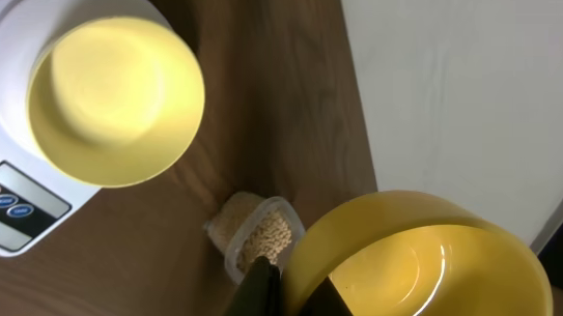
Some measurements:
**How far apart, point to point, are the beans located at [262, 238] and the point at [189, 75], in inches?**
11.1 inches

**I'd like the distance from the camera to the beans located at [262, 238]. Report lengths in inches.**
18.7 inches

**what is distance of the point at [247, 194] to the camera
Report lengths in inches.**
18.5 inches

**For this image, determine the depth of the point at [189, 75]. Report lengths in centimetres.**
26.2 centimetres

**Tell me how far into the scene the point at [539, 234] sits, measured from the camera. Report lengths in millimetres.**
654 millimetres

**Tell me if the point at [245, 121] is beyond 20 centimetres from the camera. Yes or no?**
yes

